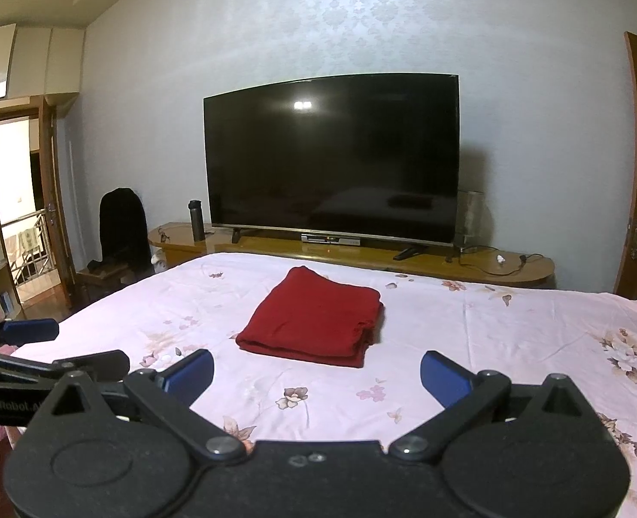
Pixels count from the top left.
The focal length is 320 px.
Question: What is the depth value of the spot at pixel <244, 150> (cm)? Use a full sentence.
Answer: Looking through the camera, the spot at pixel <244, 150> is about 141.1cm away.

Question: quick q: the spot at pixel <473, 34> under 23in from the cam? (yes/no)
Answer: No.

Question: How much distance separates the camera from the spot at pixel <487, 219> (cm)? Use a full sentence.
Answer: From the lens, the spot at pixel <487, 219> is about 135.5cm away.

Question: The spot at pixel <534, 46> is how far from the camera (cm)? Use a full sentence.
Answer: From where the picture was taken, the spot at pixel <534, 46> is about 98.0cm away.

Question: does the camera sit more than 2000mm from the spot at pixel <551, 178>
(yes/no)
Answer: No.

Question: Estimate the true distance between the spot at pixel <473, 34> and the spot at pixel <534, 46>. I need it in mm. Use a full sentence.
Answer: Between the spot at pixel <473, 34> and the spot at pixel <534, 46>, the distance is 305mm.

